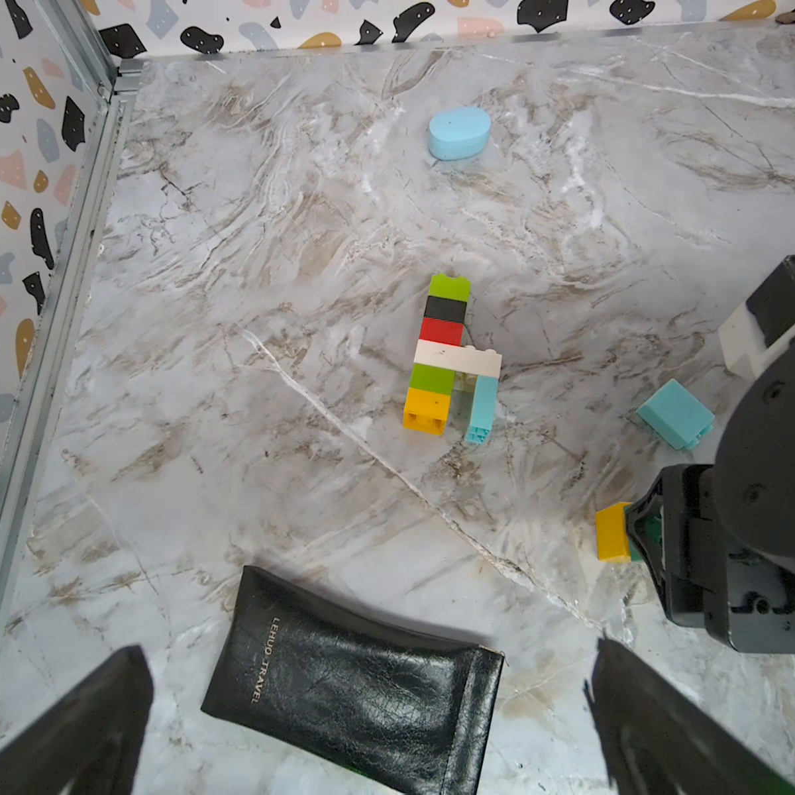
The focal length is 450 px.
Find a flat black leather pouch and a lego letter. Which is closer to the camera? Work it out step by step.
Flat black leather pouch: pixel (353, 701), depth ≈ 27.7 cm
Lego letter: pixel (447, 358), depth ≈ 33.7 cm
Comparison: 27.7 < 33.7
Closer to the camera: flat black leather pouch
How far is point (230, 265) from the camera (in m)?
0.41
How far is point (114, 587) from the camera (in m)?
0.33
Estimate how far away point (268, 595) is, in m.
0.29
